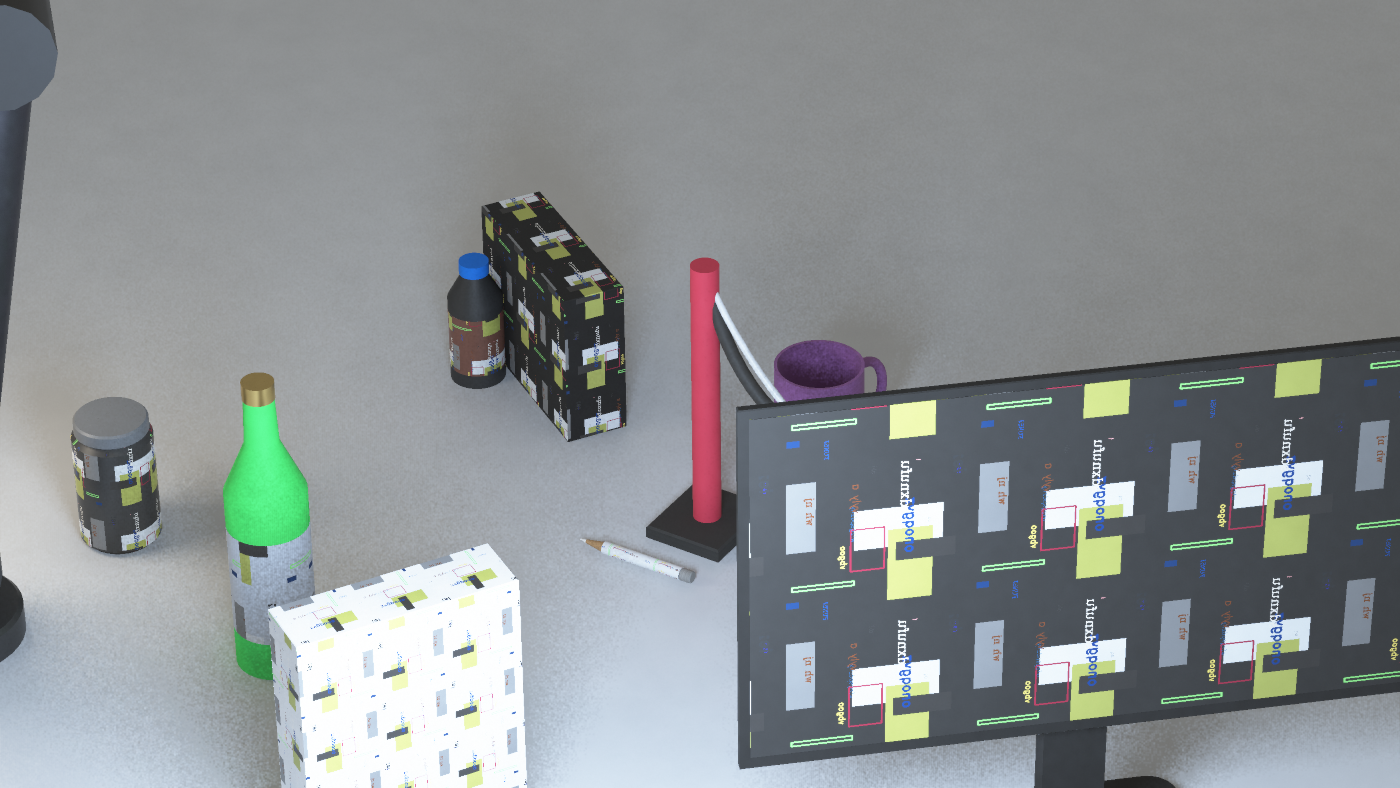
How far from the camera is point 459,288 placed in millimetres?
4505

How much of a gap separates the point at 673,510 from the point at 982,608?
0.64m

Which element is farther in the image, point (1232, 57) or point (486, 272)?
point (1232, 57)

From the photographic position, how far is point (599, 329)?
4417mm

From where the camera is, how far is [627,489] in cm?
440.4

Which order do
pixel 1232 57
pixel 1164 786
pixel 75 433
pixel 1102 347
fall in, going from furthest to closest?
pixel 1232 57 → pixel 1102 347 → pixel 75 433 → pixel 1164 786

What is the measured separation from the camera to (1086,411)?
144.69 inches

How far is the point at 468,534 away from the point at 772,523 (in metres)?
0.72

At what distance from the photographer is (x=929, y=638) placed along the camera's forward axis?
3.77 m

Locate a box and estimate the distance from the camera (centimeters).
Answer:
(558, 316), 440.5 centimeters

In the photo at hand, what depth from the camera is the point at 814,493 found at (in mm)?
3672

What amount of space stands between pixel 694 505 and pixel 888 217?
60.7cm

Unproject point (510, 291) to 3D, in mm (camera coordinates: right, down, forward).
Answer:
(-188, -101, 4516)

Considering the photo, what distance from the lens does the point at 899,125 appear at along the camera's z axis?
497.9 cm

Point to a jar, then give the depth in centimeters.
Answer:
[115, 475], 426.5 centimeters

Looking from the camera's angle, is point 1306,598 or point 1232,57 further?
point 1232,57

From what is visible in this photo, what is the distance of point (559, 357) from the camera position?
4.43m

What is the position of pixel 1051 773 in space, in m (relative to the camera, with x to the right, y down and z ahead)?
(0.300, 0.324, 3.890)

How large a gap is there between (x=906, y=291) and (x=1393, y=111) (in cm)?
65.5
